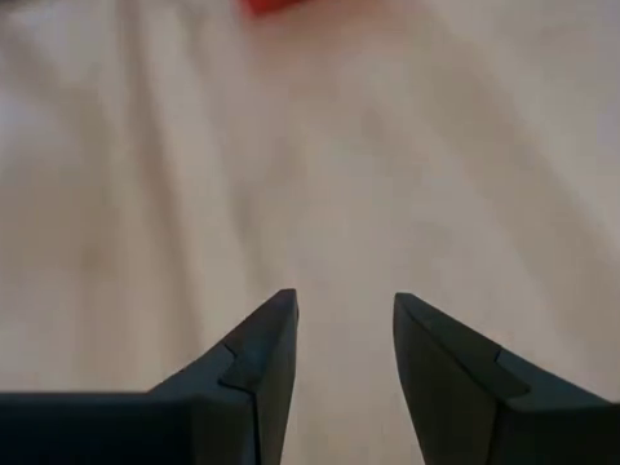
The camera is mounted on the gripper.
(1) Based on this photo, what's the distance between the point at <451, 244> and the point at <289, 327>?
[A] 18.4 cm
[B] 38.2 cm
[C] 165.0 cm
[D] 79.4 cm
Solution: [A]
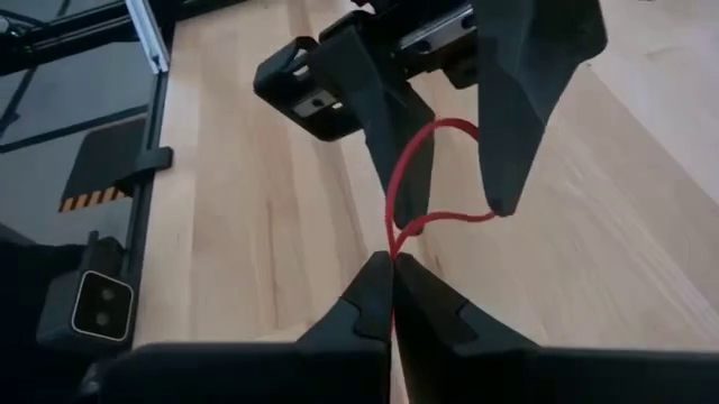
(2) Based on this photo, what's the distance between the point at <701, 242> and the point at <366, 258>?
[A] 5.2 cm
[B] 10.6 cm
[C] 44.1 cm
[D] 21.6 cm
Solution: [D]
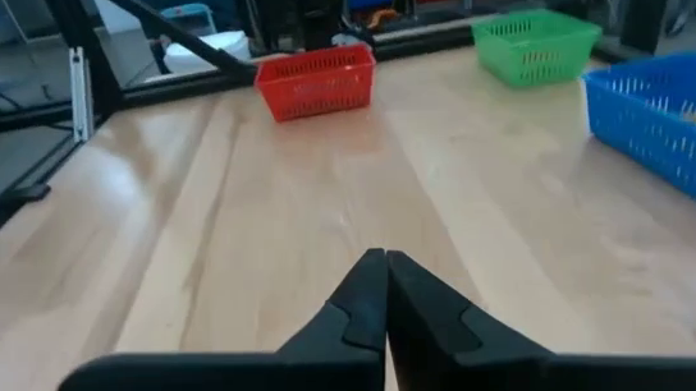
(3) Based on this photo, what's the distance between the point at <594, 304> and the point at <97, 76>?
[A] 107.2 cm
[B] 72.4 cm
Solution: [B]
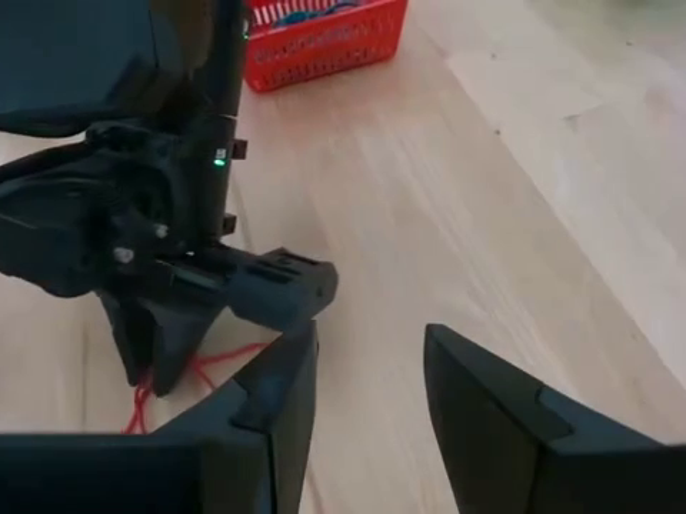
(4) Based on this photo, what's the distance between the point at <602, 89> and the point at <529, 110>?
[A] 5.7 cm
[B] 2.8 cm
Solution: [A]
